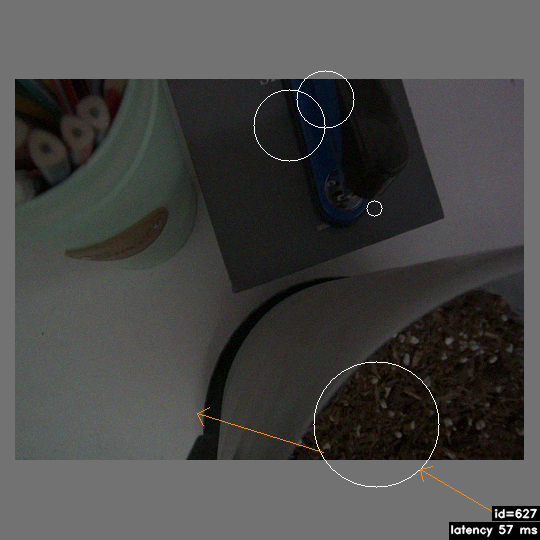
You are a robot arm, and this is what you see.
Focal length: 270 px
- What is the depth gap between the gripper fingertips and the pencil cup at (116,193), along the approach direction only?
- roughly 4.4 cm
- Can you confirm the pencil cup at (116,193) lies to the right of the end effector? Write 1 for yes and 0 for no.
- 0
